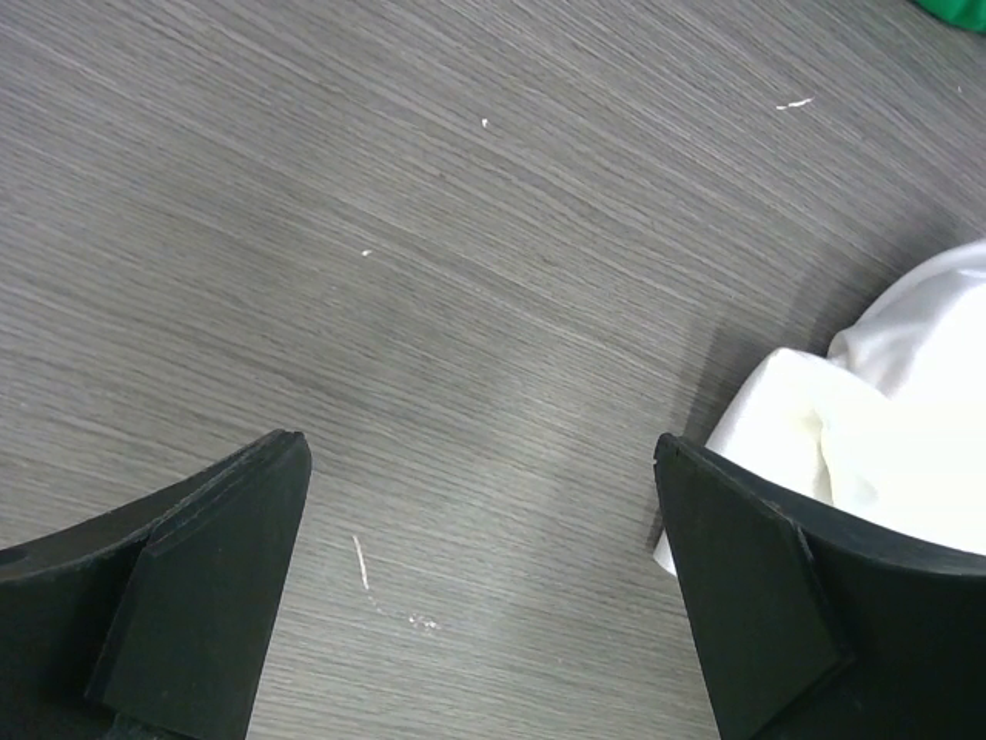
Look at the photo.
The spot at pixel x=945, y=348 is 64mm above the table.
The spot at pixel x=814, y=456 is 53mm above the table.
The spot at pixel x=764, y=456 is 46mm above the table.
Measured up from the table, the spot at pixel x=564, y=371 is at 0mm.
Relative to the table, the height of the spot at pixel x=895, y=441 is 62mm.
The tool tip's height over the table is 102mm.
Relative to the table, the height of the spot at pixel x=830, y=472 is 53mm.
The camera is 243mm above the table.
